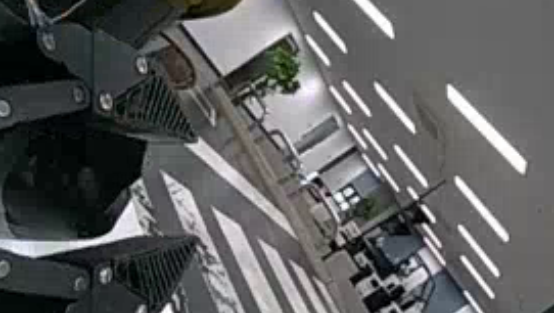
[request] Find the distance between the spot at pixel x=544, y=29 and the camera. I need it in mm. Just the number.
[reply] 2713
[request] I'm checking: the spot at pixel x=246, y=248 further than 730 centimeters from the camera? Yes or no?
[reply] No
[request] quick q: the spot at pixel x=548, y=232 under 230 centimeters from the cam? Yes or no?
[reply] No
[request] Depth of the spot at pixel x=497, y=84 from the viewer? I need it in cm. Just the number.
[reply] 365.5
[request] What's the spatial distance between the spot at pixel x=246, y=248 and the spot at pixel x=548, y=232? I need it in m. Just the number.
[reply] 3.252
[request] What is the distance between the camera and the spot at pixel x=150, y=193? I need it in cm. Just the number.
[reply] 301.9
